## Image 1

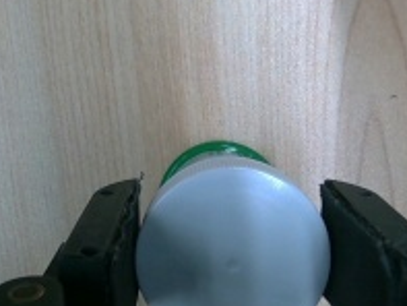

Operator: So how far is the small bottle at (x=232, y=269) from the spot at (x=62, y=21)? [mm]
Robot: 91 millimetres.
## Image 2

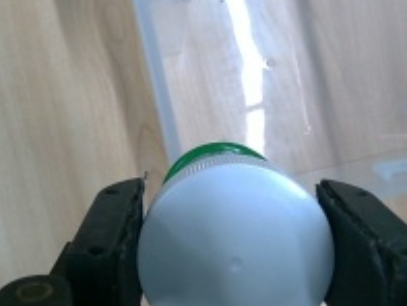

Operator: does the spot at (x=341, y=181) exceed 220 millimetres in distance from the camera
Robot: Yep.
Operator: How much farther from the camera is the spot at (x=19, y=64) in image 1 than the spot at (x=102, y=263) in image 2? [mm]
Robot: 64 millimetres.
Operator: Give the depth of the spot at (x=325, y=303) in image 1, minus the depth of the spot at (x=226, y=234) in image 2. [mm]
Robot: 60 millimetres.
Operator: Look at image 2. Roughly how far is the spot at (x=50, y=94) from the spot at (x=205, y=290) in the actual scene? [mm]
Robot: 219 millimetres.
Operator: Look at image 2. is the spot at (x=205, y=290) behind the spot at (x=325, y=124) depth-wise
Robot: Nope.
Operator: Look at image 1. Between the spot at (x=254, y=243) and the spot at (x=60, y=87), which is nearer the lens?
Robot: The spot at (x=254, y=243).
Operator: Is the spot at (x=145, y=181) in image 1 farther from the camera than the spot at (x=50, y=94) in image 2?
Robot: Nope.
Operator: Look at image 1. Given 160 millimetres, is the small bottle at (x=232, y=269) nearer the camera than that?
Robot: Yep.
